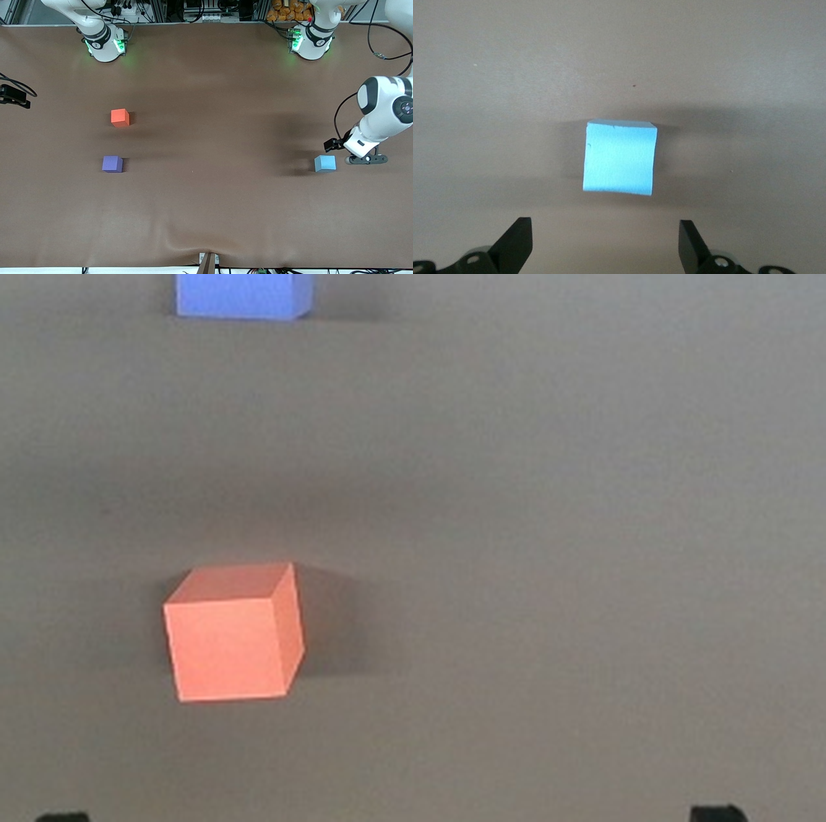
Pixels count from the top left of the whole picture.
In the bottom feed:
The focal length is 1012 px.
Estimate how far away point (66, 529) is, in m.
0.608
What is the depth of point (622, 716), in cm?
63.1
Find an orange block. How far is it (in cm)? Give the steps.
Pixel: (236, 633)
Opposite edges: (231, 565), (238, 702)
Size in the image = √((238 − 231)² + (702 − 565)²) = 137 px
Physical size ≈ 8.1 cm
Distance = focal length × physical size / size in the image = 1012 × 8.1 / 137 = 59.8 cm
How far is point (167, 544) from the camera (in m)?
0.609
